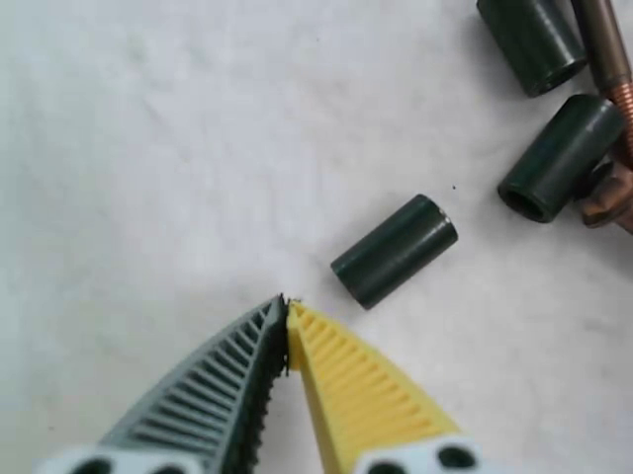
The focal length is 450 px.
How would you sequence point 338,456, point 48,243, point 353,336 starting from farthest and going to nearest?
point 48,243 → point 353,336 → point 338,456

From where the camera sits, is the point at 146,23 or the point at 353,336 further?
the point at 146,23

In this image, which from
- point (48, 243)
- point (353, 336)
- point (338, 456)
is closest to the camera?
point (338, 456)

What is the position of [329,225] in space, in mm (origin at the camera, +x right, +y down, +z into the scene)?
(4, -5, 148)

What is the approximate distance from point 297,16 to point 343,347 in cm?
11.4

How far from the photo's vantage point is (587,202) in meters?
0.14

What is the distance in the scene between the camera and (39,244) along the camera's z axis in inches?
6.26

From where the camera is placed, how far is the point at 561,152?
0.451 feet

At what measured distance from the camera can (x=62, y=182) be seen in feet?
0.52

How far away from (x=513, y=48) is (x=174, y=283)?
136 millimetres

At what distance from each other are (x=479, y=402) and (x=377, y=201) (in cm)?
7.1

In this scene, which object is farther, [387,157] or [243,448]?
[387,157]

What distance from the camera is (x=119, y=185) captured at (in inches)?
6.13

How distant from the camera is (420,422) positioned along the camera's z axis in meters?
0.09

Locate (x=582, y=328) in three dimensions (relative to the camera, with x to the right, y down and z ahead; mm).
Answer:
(82, 28, 139)

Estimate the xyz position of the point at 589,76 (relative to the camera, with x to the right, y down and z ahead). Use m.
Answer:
(0.090, -0.054, 0.147)

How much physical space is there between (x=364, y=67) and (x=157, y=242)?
0.301 feet

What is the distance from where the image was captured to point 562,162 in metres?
0.14

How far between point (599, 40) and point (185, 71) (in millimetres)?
139

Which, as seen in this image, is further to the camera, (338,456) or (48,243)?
(48,243)

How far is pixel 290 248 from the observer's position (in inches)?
5.76

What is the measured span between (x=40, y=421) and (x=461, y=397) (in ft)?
0.46

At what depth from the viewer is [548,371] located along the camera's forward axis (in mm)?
139
